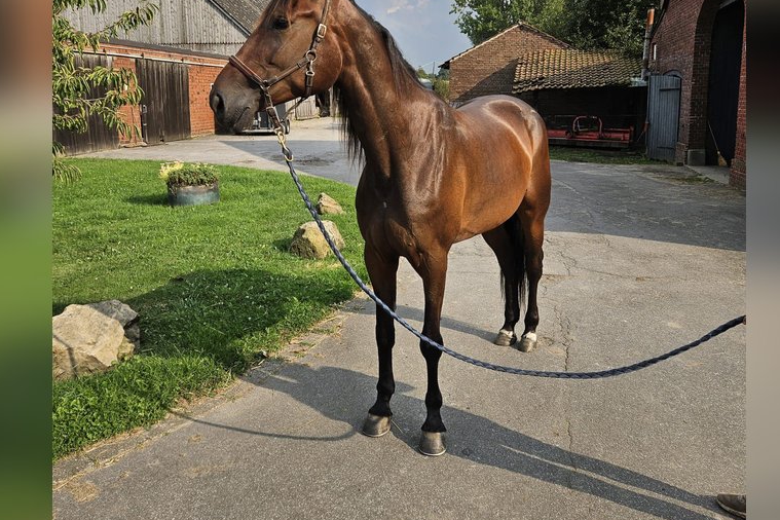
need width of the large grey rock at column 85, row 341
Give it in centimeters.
~39.5 centimeters
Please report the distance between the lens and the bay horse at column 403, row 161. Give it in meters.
~3.248 meters
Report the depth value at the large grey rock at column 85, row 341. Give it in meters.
~3.799 meters
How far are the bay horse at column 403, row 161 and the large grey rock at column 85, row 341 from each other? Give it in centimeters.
~201.1 centimeters
